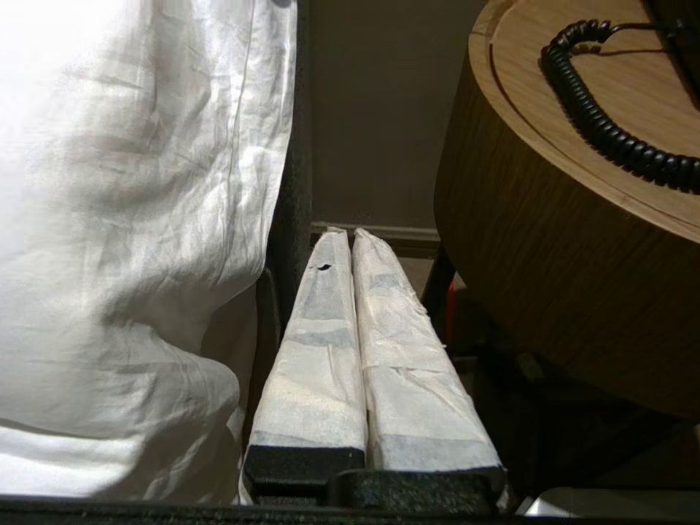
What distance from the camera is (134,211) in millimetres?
221

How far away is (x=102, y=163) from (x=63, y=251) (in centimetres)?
4.6

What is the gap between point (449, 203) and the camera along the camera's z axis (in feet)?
1.44

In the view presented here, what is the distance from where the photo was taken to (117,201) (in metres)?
0.21

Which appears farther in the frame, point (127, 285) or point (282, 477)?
point (127, 285)

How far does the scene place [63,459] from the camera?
191 millimetres

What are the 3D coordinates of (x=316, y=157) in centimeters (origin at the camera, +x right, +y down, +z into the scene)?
(-5.8, -17.9, 80.5)

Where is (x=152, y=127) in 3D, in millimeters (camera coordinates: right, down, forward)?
(-102, -70, 237)

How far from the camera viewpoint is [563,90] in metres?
0.33

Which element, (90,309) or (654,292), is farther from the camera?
(654,292)

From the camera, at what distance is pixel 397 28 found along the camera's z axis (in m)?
0.62

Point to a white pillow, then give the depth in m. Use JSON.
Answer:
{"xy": [56, 183], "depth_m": 0.189}

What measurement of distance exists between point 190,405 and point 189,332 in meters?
0.05

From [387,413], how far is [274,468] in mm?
21

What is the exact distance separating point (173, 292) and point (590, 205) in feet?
0.77

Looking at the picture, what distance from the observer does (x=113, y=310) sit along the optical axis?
19.3 centimetres

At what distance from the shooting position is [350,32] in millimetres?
626
